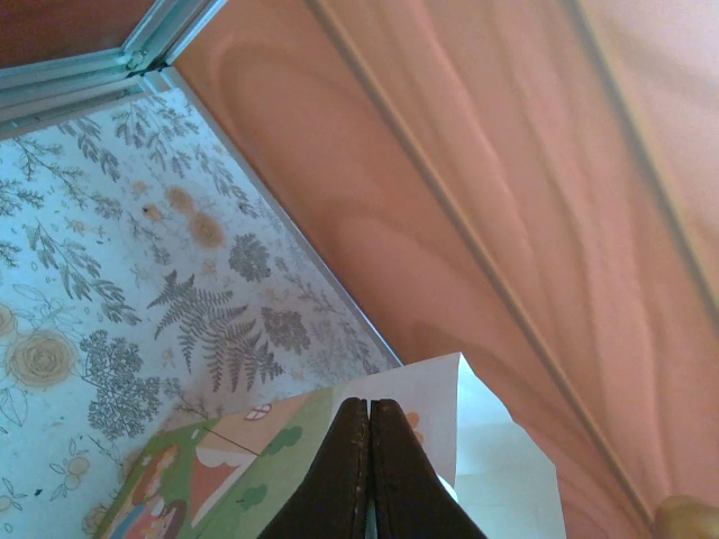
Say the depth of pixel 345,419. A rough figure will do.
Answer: Roughly 8 centimeters
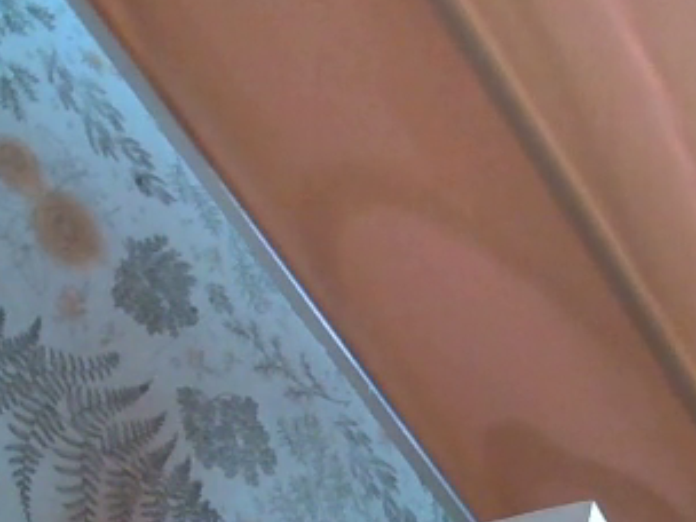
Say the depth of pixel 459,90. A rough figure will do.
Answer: Roughly 52 centimeters
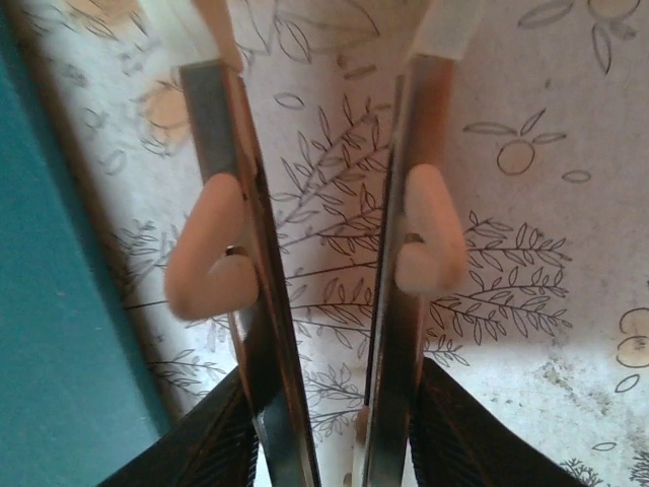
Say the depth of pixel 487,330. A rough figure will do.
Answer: Roughly 10 centimeters
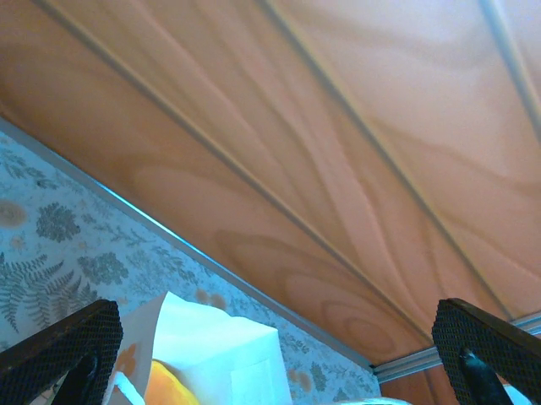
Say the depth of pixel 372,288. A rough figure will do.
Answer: Roughly 77 centimeters
